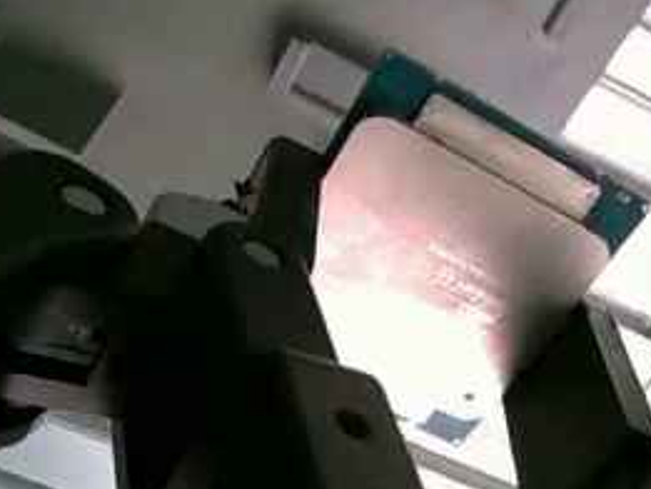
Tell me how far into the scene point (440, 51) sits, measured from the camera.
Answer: 25.9 cm
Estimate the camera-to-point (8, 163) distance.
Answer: 11.2 cm
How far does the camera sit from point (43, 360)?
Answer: 10.8 cm
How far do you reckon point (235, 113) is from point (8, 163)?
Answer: 16.2 cm
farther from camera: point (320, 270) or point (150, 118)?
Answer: Point (150, 118)
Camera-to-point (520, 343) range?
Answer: 15.8 cm
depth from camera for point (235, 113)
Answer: 27.2 cm
